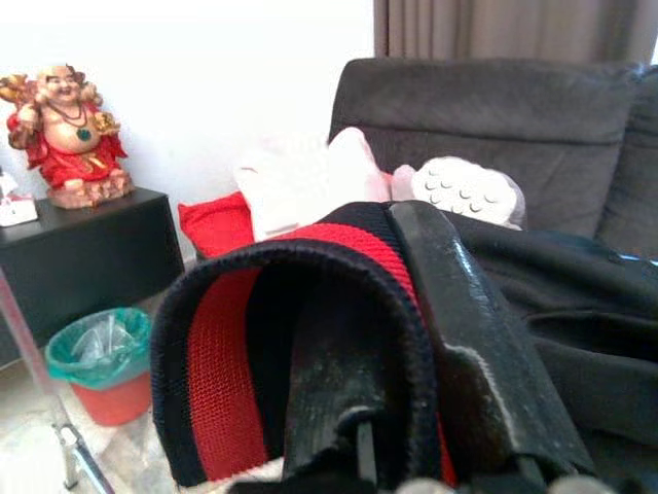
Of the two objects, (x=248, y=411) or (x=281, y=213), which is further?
(x=281, y=213)

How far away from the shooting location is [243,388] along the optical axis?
0.080 meters

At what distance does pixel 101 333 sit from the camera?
1.208 meters

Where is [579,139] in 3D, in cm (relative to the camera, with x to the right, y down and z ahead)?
(57.9, -23.4, 96.9)

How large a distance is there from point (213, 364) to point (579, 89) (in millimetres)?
1132

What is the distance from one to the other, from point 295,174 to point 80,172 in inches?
33.40

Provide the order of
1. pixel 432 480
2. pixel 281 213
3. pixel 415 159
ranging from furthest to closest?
pixel 415 159, pixel 281 213, pixel 432 480

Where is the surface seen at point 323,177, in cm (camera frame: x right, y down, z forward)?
(-1.6, -14.1, 94.5)

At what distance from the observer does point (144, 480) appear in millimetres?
1041

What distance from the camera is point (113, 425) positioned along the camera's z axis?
45.61 inches

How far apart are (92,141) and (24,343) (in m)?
0.872

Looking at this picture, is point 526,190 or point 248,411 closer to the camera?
point 248,411

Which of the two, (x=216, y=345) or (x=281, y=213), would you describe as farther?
(x=281, y=213)

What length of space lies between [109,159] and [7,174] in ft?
1.003

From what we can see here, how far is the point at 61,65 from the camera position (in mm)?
1333

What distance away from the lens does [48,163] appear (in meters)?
1.326

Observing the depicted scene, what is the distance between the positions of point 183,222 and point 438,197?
0.587 metres

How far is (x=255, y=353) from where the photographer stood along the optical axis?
81mm

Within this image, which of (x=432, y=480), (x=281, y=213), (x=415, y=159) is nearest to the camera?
(x=432, y=480)

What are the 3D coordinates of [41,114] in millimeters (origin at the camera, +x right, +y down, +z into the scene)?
(-897, -388, 1291)

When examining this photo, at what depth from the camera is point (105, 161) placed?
1410 millimetres

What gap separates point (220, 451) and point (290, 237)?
0.044 metres

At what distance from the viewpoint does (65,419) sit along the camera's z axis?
2.580 feet
